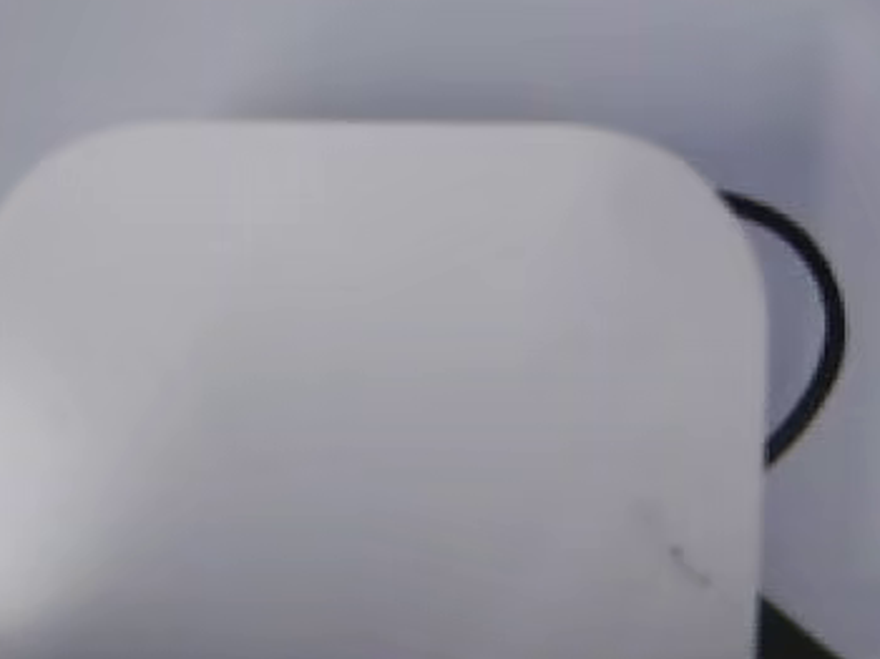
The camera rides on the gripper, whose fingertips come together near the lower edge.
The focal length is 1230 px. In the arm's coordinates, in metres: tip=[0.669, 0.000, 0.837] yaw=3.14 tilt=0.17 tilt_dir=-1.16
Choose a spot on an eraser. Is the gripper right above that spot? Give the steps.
Eraser: at (363, 494)
Where the gripper would land: (355, 655)
Error right in the image ≈ 0.001 m
Error up in the image ≈ 0.024 m
Image right, in the arm's axes = (cos(yaw), sin(yaw)) = (cos(3.14), sin(3.14)) = (-1.000, 0.002)
Image up, in the arm's axes = (-sin(yaw), cos(yaw)) = (-0.002, -1.000)
Move = error right × image right + error up × image up = 0.001 × (-1.000, 0.002) + 0.024 × (-0.002, -1.000) = (-0.001, -0.024) m
Target = tip + move = (0.669, 0.000) + (-0.001, -0.024) = (0.668, -0.024) m
Length of the move = √((-0.001)² + (-0.024)²) = 0.024 m
Lined up (within 0.02 m)? 0.024 ≥ 0.02, so no
